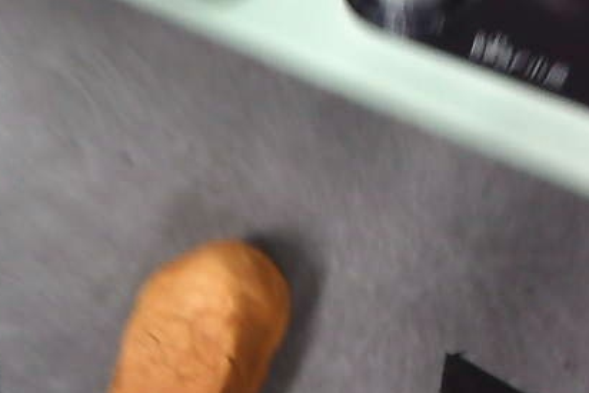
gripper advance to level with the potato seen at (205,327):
10 cm
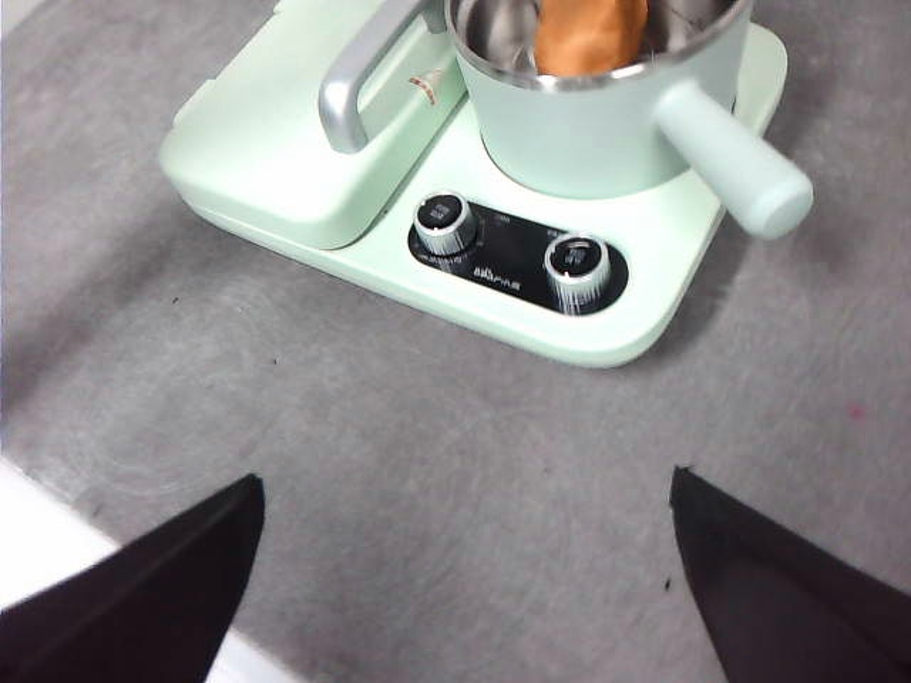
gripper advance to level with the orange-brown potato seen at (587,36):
26 cm
